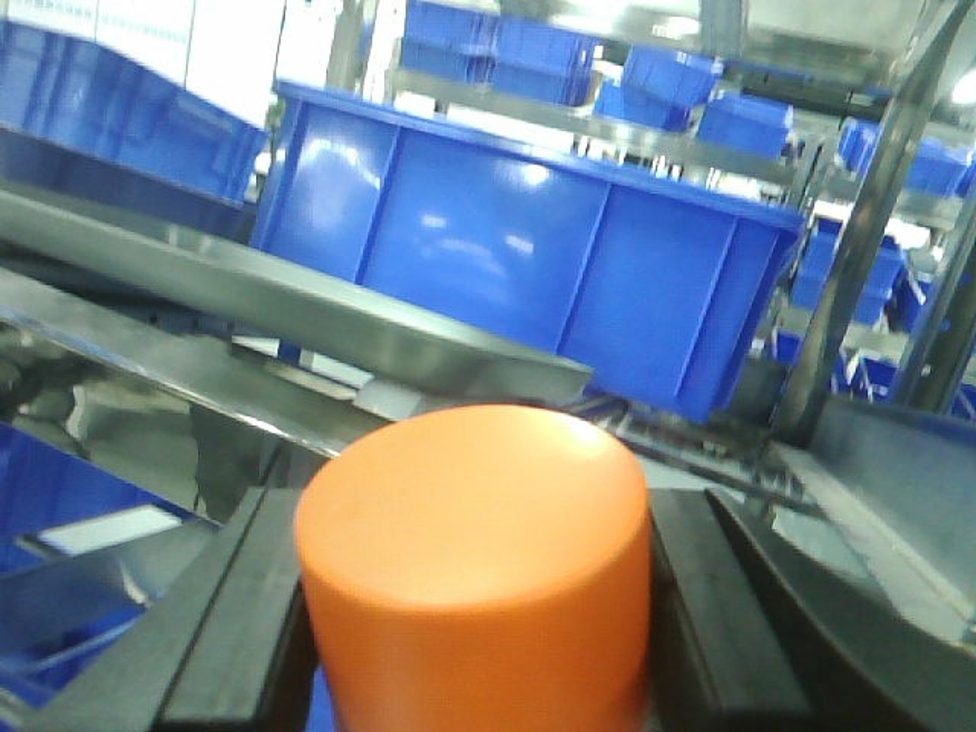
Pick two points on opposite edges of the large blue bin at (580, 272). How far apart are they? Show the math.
Real size: about 43.8 cm
Edge pixels: (266, 189), (758, 319)
Size in the image = sqrt((758 - 266)^2 + (319 - 189)^2) = 509 px
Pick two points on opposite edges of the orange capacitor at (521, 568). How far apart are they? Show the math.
Real size: about 3.9 cm
Edge pixels: (302, 568), (650, 568)
Size in the image = 650 - 302 = 348 px
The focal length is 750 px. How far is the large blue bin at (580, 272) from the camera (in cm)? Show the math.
Depth = focal length * real size / size in the image = 750 * 43.8 / 509 = 64.5 cm
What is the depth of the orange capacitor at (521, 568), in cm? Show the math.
Depth = focal length * real size / size in the image = 750 * 3.9 / 348 = 8.4 cm
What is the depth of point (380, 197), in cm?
65.2
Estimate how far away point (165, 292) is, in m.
0.32
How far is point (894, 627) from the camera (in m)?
0.07
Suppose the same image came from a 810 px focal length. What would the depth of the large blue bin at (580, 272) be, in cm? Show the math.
Depth = focal length * real size / size in the image = 810 * 43.8 / 509 = 69.7 cm
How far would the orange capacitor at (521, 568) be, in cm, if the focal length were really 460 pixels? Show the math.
Depth = focal length * real size / size in the image = 460 * 3.9 / 348 = 5.2 cm
